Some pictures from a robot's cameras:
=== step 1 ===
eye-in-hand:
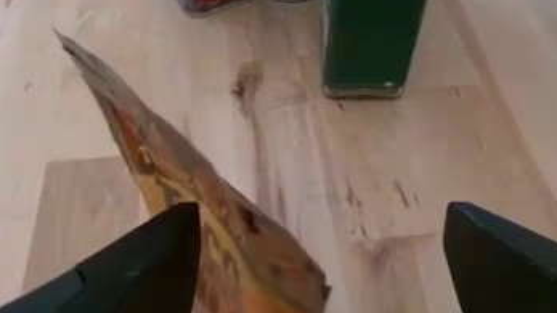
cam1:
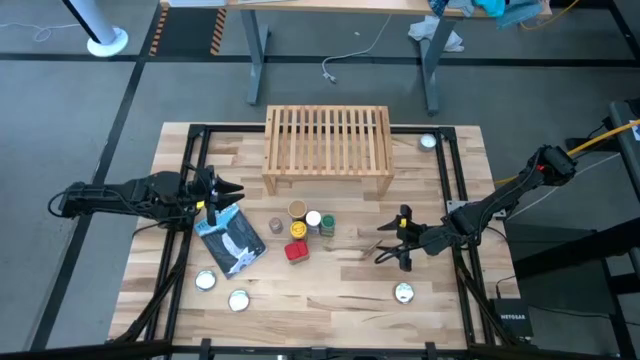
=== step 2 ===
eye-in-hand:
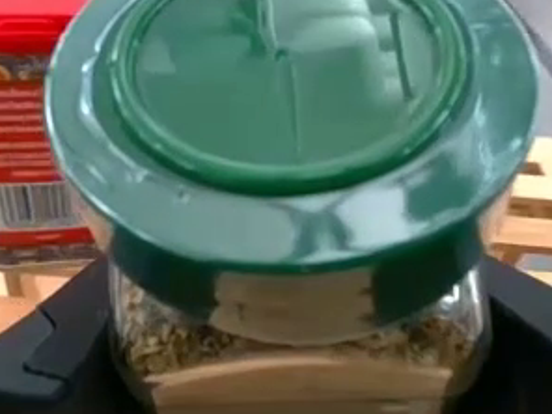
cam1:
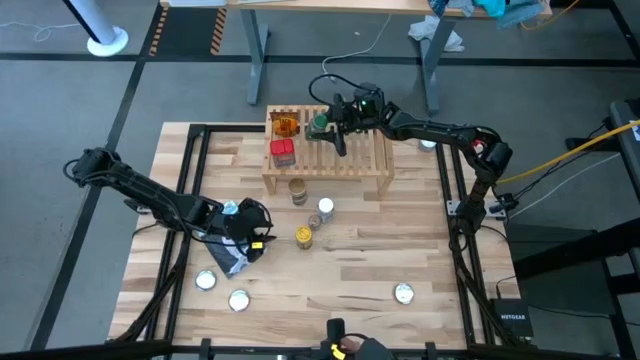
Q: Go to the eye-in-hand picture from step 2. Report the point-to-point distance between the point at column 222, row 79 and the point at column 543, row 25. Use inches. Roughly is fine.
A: 113 inches.
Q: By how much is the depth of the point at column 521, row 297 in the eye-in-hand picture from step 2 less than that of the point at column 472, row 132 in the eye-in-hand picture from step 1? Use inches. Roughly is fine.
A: 7 inches.
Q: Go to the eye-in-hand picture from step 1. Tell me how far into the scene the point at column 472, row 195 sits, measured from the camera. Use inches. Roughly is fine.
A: 9 inches.
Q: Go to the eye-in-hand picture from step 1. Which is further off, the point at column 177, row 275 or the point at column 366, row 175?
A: The point at column 366, row 175.
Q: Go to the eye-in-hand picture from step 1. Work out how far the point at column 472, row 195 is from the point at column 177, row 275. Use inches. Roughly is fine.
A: 7 inches.
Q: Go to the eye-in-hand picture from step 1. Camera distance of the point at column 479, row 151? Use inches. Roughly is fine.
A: 10 inches.
